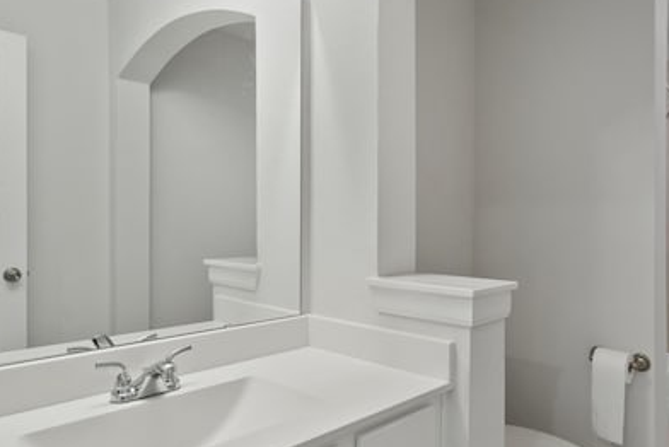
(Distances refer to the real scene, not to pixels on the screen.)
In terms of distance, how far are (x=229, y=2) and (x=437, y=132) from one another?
3.41 ft

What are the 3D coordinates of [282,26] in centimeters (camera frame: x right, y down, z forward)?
(-15, -62, 167)

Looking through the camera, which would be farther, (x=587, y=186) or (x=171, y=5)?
(x=587, y=186)

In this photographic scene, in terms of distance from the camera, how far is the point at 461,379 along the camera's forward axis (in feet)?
4.22

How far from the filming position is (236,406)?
1.34 m

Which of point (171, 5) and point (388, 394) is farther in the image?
point (171, 5)

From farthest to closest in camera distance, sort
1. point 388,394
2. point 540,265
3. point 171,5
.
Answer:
point 540,265
point 171,5
point 388,394

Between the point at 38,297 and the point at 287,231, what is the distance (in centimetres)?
68

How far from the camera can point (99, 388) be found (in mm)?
1293

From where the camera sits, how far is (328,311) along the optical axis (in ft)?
5.45

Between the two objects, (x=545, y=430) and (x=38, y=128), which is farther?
(x=545, y=430)

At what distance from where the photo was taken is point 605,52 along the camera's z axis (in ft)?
6.42

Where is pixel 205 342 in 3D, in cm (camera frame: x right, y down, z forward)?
(-35, 33, 147)

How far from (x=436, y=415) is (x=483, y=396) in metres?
0.14

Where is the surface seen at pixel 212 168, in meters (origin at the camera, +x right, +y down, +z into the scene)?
(-0.35, -0.16, 1.57)

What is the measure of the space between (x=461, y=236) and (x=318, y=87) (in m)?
1.06

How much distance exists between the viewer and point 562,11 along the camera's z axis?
6.89 ft

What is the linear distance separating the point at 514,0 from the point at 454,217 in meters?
1.02

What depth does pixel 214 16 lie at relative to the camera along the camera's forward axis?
1561 mm

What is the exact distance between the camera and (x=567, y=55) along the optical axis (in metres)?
2.08

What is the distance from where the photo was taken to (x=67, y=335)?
1309 mm

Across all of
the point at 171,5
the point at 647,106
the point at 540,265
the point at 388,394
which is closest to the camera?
the point at 388,394

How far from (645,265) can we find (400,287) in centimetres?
110
